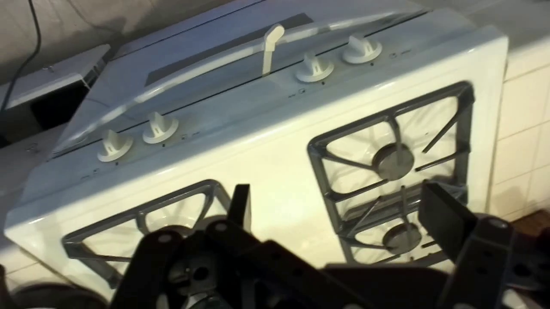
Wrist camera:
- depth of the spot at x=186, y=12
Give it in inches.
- The spot at x=186, y=12 sits about 46.0 inches away.
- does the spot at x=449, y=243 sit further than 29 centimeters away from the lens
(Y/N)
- N.
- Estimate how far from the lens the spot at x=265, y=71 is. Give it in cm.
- 51.2 centimeters, roughly.
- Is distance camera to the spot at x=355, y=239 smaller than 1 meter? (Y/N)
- Y.
